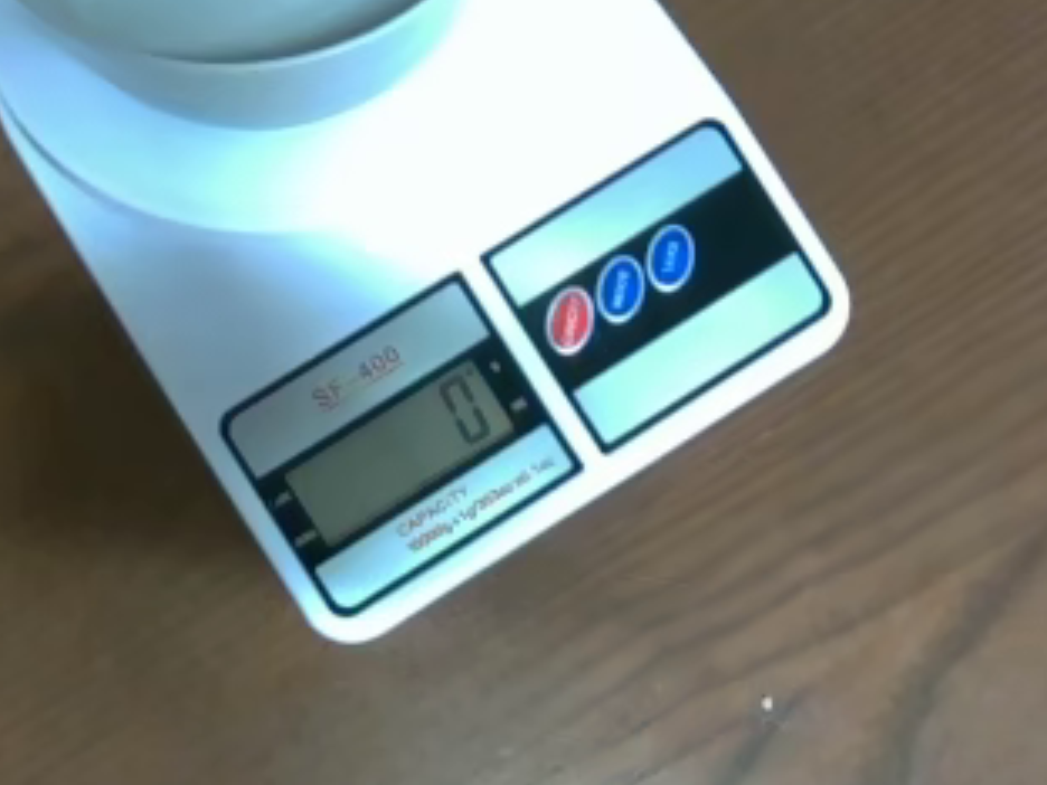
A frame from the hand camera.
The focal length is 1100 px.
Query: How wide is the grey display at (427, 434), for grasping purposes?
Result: approximately 0.8 in
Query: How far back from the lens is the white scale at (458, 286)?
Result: approximately 10.1 in
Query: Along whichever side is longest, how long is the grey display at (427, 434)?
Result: approximately 2.0 in
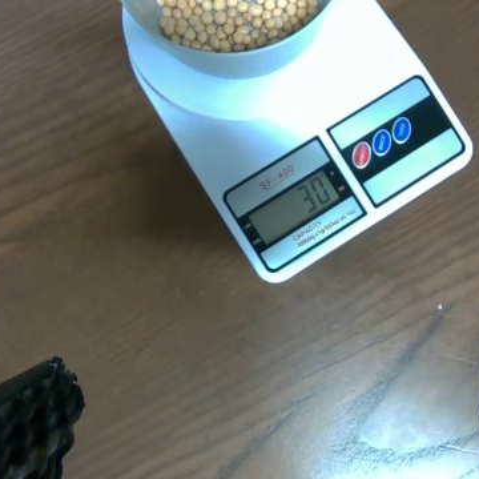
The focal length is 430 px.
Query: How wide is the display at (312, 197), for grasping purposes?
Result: approximately 0.8 in
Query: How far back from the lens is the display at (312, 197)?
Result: approximately 10.0 in
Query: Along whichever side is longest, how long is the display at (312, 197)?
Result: approximately 2.0 in
